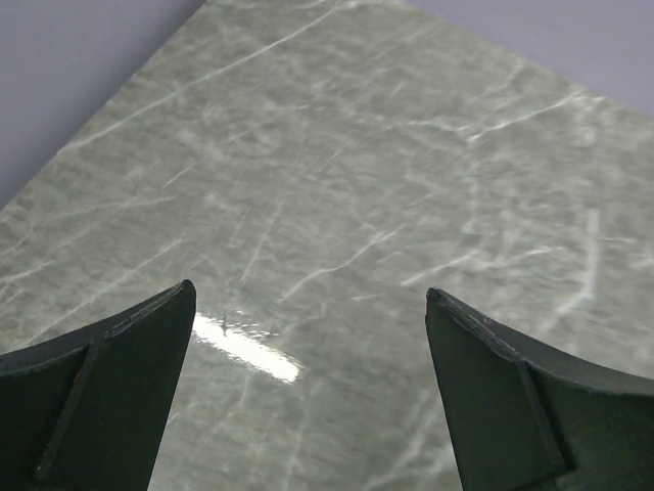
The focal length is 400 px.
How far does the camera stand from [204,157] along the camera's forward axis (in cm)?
35.3

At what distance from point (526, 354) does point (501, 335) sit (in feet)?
0.041

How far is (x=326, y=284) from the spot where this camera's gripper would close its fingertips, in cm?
17.6

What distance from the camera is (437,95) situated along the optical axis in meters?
0.427

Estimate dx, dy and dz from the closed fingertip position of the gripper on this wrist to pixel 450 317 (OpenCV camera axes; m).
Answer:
(0.044, 0.003, -0.029)

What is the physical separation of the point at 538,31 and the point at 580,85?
8.5 centimetres

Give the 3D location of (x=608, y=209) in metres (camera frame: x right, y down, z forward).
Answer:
(0.288, -0.040, 0.403)

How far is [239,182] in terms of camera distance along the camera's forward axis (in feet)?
1.146

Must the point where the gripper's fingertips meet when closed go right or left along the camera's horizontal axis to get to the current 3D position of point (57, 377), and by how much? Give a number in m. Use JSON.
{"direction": "left", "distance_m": 0.044}

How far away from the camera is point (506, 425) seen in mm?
83

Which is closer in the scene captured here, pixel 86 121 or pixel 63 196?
pixel 63 196

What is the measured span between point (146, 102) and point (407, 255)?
0.275 m

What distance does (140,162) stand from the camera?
1.122ft

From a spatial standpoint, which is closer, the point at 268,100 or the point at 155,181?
the point at 155,181

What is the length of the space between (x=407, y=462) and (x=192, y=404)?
15.7 cm

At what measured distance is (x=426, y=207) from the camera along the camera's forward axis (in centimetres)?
36.9

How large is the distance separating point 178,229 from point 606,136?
46.4 cm

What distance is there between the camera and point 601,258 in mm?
378

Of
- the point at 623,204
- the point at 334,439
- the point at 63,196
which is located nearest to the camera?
the point at 334,439

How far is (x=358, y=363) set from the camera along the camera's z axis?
304 mm

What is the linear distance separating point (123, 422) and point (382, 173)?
12.50 inches

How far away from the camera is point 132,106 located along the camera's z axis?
1.189ft

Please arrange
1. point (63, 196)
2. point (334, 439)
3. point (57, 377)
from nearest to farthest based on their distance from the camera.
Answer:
point (57, 377)
point (334, 439)
point (63, 196)

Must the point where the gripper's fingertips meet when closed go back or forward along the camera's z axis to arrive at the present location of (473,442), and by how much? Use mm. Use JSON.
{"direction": "back", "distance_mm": 48}

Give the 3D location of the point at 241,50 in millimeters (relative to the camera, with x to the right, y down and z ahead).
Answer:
(-86, -203, 409)

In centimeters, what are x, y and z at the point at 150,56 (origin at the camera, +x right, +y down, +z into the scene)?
(-17.3, -19.0, 39.3)

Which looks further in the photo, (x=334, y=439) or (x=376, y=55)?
(x=376, y=55)
